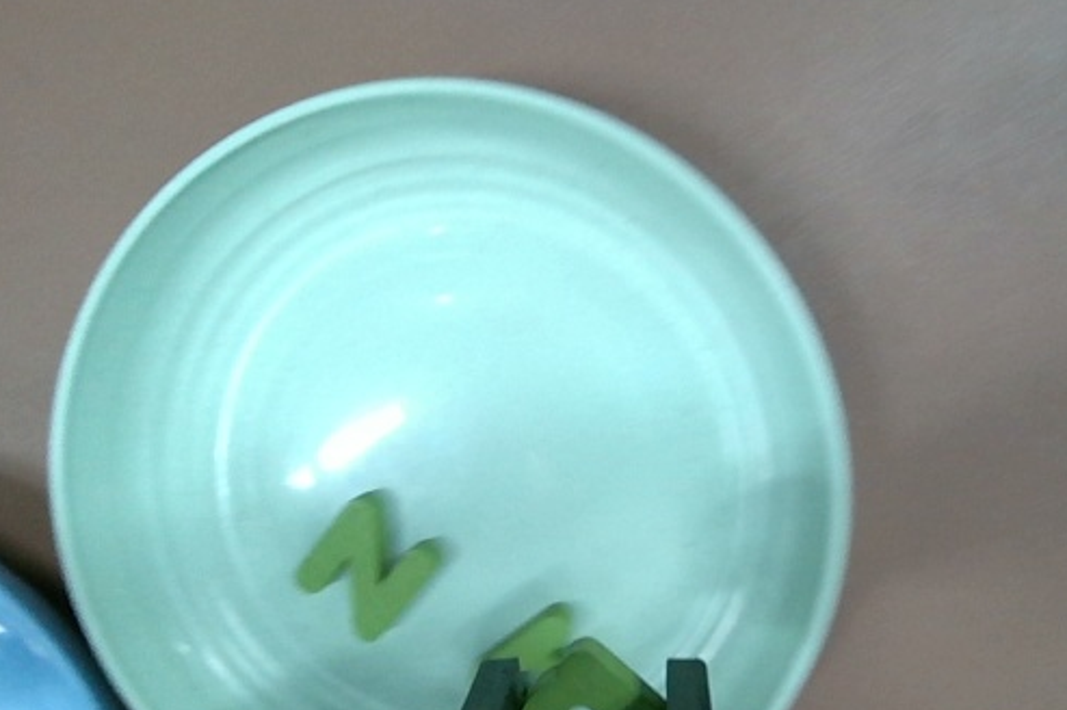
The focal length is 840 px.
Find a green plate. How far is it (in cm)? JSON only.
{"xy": [470, 347], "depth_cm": 22.1}
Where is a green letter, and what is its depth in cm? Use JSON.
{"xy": [587, 702], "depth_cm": 14.8}
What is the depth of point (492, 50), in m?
0.219
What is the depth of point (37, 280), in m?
0.235
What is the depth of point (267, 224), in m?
0.214
